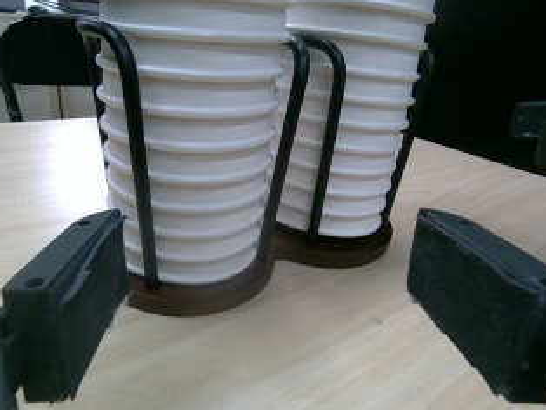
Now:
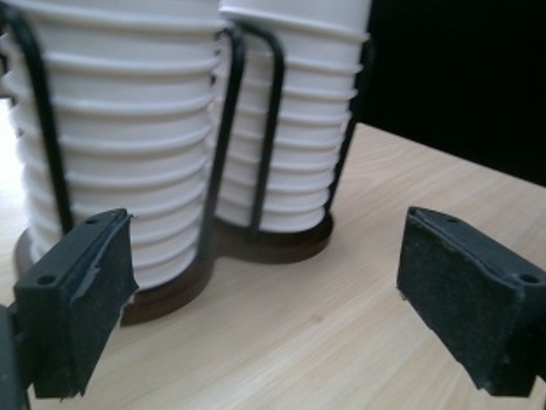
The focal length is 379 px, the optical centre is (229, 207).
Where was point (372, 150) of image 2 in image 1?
[433, 163]
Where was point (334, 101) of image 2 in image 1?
[392, 108]
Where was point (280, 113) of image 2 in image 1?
[340, 120]
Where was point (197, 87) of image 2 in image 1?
[264, 94]
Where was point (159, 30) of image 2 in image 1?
[234, 42]
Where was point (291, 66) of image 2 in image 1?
[351, 75]
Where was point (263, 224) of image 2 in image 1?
[322, 229]
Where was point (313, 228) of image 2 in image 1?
[371, 234]
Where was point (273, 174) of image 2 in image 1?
[333, 179]
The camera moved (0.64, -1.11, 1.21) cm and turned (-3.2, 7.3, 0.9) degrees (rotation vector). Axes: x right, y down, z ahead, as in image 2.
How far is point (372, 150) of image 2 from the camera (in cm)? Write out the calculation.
Same point in image 1: (433, 163)
Lens distortion: small
Corrected for the turn = (433, 163) rotated by (3.2, -7.3, -0.9) degrees = (375, 142)
Disparity in y = 142 - 150 = -8 px, too small to triangulate
Depth by eye ~ 46.0 cm
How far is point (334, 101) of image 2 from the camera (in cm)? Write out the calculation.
Same point in image 1: (392, 108)
Lens distortion: small
Corrected for the turn = (392, 108) rotated by (3.2, -7.3, -0.9) degrees = (338, 88)
Disparity in y = 88 - 101 = -13 px
Pixels from centre = 88 - 207 = -119 px
Depth = (focal length * move down - pixels from centre * move ahead) / disparity = (379 * (-1.11) - (-119) * 1.21) / (-13) = (-420.69 - (-143.99)) / (-13) = -276.7 / (-13) = 21.3 cm
